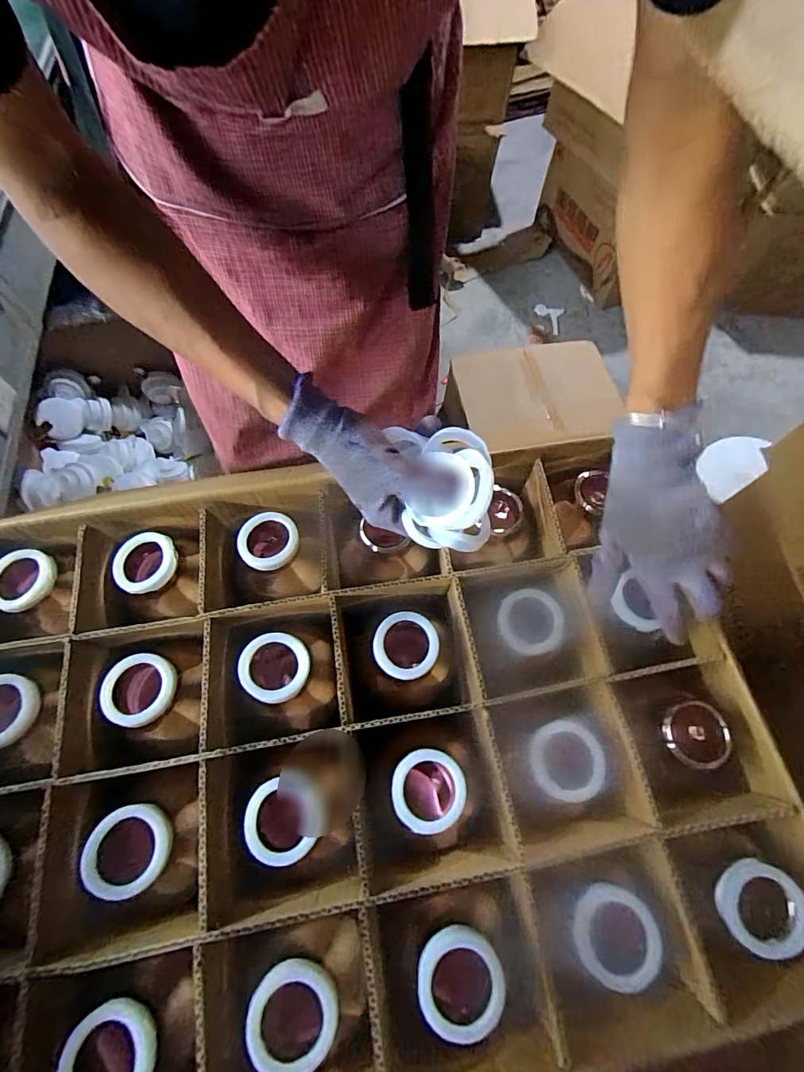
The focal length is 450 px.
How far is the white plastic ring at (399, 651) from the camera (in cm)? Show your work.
Edge pixels: (406, 611), (406, 682)
Physical size ≈ 6.3 cm
Size in pixels = 682 - 611 = 71 px
Distance = focal length × physical size / size in pixels = 450 × 6.3 / 71 = 39.9 cm
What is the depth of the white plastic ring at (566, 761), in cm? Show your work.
Edge pixels: (566, 717), (566, 805)
Physical size ≈ 7.2 cm
Size in pixels = 805 - 717 = 88 px
Distance = focal length × physical size / size in pixels = 450 × 7.2 / 88 = 36.8 cm
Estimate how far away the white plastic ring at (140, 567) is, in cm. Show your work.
Edge pixels: (111, 563), (178, 563)
Physical size ≈ 6.3 cm
Size in pixels = 178 - 111 = 67 px
Distance = focal length × physical size / size in pixels = 450 × 6.3 / 67 = 42.3 cm
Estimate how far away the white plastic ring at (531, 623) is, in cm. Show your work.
Edge pixels: (531, 587), (531, 657)
Physical size ≈ 6.3 cm
Size in pixels = 657 - 587 = 70 px
Distance = focal length × physical size / size in pixels = 450 × 6.3 / 70 = 40.5 cm
